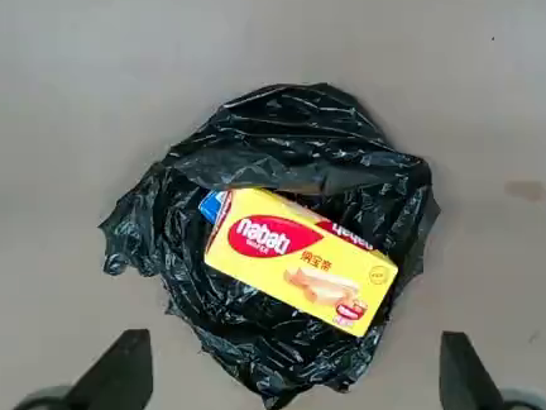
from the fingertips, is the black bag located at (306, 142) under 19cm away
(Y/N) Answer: N
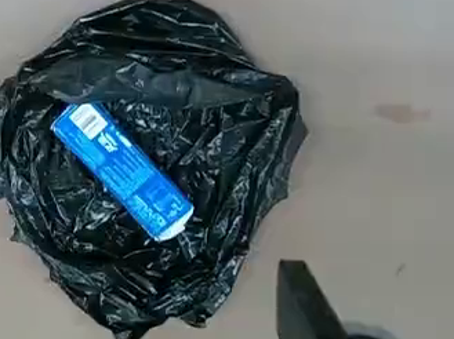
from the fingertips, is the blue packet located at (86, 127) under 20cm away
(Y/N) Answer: N
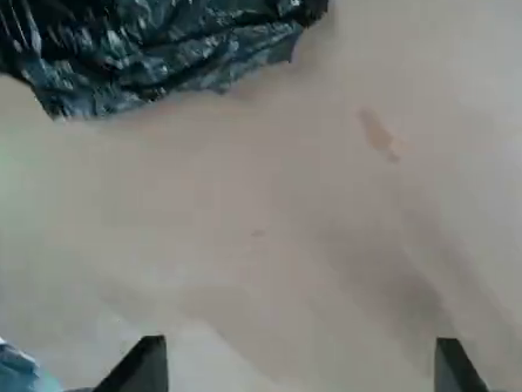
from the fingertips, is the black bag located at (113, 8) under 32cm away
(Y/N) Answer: N
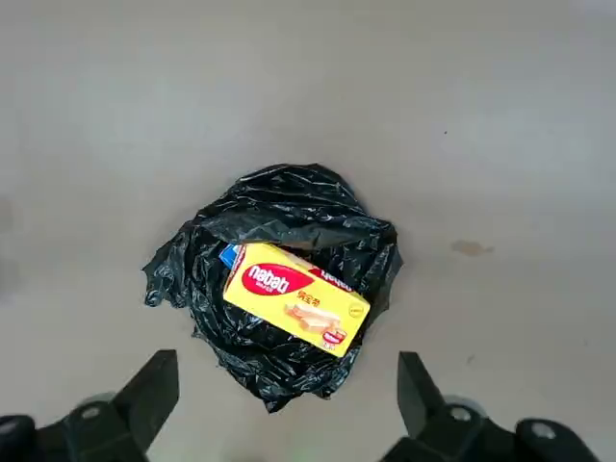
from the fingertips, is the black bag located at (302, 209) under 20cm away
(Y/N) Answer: N
